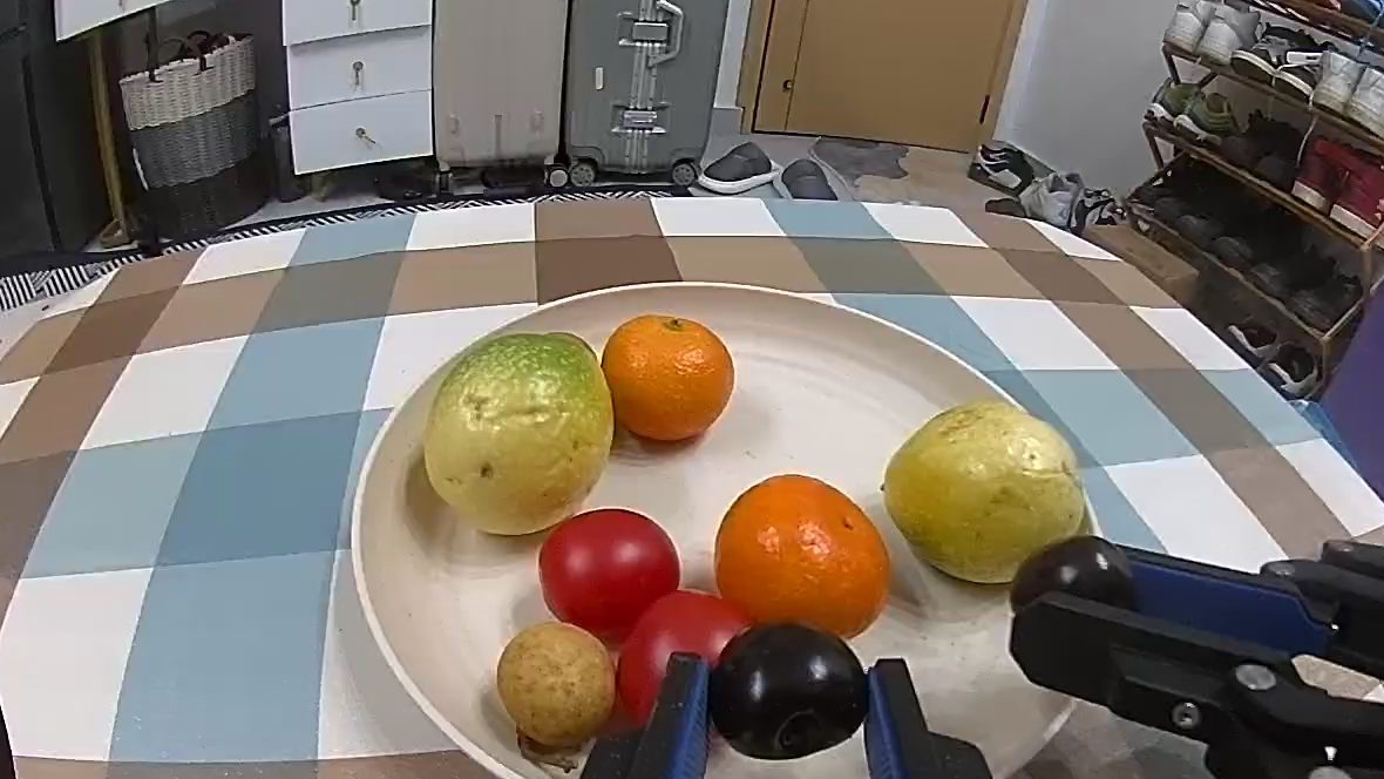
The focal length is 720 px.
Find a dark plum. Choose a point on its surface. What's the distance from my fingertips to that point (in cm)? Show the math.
Where the fingertips would meet: at (784, 677), depth ≈ 13.1 cm
Dark plum: at (791, 691), depth ≈ 11.3 cm
Forward = object depth − fingertip depth = 11.3 − 13.1 = -1.8 cm
Right of the fingertips ≈ 0.1 cm
Down from the fingertips ≈ -0.2 cm
Distance = √(forward² + right² + down²) = √((-1.8)² + 0.1² + (-0.2)²) = 1.8 cm
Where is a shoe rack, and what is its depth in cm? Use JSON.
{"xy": [1289, 96], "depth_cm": 93.8}
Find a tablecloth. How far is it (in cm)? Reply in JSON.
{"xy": [222, 507], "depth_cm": 16.3}
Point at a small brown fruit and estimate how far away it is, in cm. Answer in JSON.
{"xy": [556, 685], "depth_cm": 12.6}
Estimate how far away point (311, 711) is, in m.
0.129
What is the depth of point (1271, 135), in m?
1.079
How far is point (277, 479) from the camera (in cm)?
17.5
